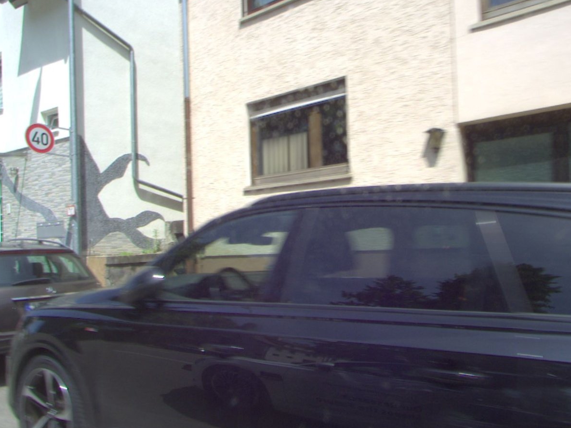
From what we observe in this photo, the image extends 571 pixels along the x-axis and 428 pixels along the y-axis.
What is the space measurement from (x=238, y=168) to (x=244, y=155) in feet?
0.75

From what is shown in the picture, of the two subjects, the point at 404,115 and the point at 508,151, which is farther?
the point at 404,115

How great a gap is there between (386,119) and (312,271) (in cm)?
452

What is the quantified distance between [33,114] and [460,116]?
10.4 metres

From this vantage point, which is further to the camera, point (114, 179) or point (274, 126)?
point (114, 179)

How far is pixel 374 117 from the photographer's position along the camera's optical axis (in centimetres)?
641

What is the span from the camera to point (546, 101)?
5052 mm

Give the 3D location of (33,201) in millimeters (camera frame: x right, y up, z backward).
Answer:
(-6132, 286, -11799)

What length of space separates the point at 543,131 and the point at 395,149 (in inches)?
68.5

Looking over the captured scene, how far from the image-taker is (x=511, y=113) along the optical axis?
5.27 metres

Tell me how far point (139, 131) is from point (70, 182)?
212cm

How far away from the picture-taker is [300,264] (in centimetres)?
217

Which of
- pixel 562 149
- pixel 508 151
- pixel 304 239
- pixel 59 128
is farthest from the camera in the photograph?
pixel 59 128

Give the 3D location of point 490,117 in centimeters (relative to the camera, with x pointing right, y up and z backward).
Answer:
(238, 107, -542)

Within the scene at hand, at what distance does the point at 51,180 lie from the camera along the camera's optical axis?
11.3 meters

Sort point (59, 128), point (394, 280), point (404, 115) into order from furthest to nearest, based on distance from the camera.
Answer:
point (59, 128) > point (404, 115) > point (394, 280)

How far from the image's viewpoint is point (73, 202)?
1051 centimetres

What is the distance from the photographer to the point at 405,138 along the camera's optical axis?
6.12 meters

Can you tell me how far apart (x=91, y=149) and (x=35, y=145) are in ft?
4.53

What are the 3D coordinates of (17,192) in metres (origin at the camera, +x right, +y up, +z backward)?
(-6.76, 0.51, -12.29)

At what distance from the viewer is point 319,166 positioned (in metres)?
7.10

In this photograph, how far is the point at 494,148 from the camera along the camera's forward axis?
5647mm
